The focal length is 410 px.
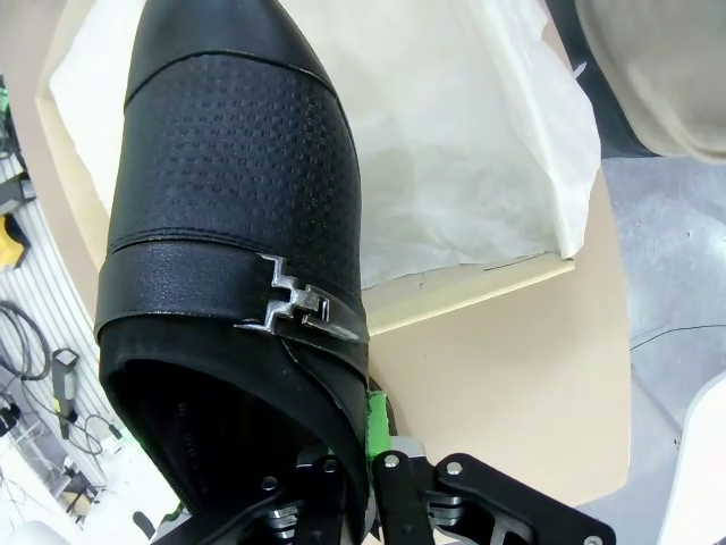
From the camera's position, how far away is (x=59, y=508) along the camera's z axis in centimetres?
67.0

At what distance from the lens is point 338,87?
1.100 ft

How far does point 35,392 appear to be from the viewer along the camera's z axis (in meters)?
0.692

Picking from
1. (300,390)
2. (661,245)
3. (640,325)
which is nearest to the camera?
(300,390)

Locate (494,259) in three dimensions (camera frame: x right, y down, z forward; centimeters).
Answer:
(10.2, -1.6, 31.0)

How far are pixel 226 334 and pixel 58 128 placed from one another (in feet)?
1.394

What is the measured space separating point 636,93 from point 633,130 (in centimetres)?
7.5

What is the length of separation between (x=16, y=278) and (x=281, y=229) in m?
0.820

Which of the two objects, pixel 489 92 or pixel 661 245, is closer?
pixel 489 92

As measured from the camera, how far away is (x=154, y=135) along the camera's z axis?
0.353 ft

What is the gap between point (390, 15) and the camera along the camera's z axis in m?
0.309

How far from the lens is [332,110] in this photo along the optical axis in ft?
0.443

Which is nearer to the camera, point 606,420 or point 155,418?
point 155,418

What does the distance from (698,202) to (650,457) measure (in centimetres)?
115.4

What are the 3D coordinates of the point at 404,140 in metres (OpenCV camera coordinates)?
(0.036, -0.123, 0.346)

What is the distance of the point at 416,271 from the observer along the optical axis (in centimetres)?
35.3

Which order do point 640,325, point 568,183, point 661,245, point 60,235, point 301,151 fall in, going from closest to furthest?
point 301,151 → point 568,183 → point 60,235 → point 661,245 → point 640,325

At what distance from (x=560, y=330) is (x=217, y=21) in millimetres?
400

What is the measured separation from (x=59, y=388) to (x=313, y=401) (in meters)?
0.805

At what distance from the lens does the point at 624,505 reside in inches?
61.62

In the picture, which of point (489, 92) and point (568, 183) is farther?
point (489, 92)

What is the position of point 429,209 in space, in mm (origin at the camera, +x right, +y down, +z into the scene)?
(60, -64, 364)

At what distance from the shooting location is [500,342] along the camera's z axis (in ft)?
1.313
